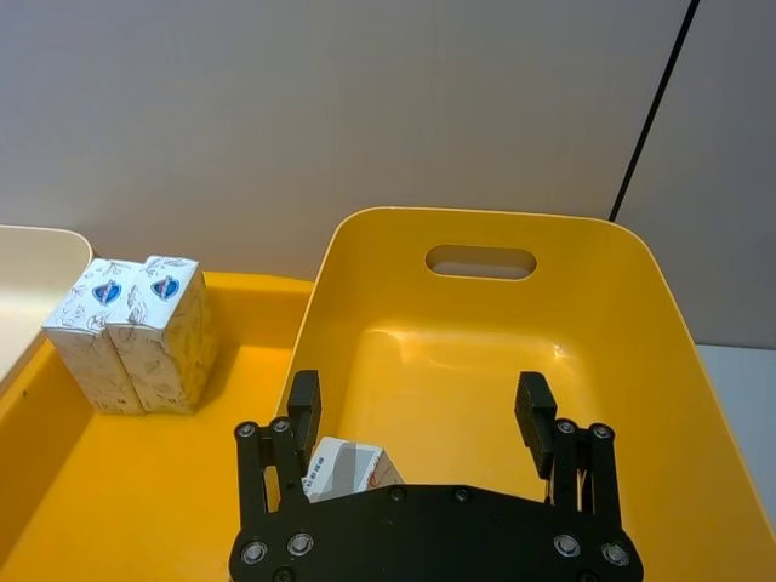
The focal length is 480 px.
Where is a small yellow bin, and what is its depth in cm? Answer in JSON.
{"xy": [418, 351], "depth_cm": 38.8}
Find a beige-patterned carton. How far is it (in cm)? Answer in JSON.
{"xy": [163, 332], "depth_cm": 27.7}
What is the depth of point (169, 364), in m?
0.297
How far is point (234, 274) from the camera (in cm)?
35.2
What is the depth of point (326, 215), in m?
0.343
